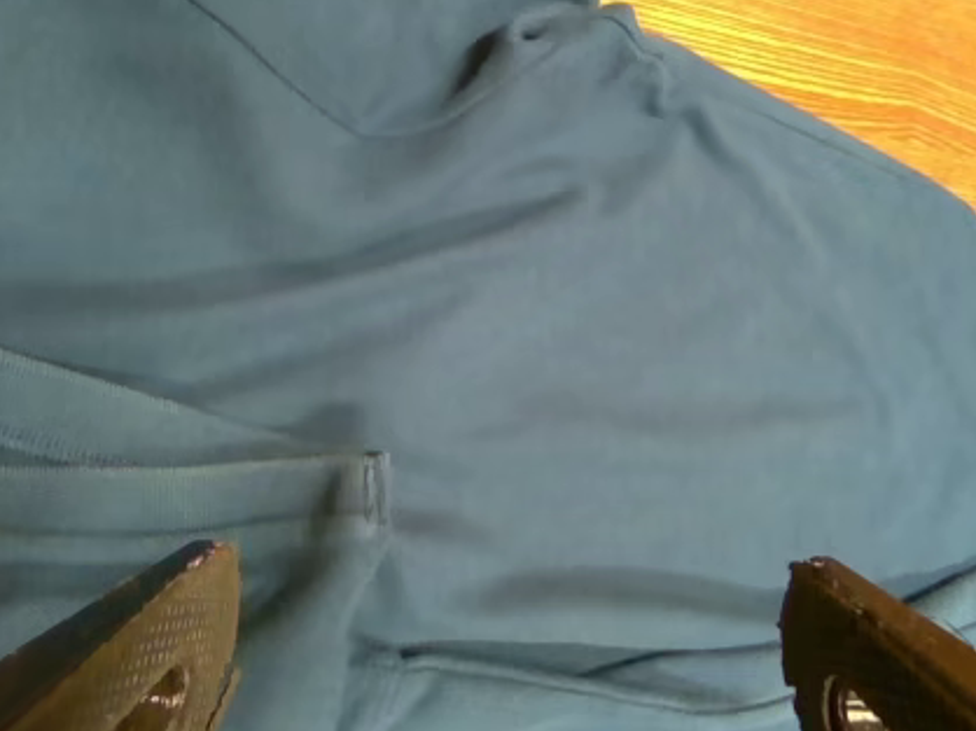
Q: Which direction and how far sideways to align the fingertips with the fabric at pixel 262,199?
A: 8.8 centimeters left
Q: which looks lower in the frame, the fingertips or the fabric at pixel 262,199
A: the fingertips
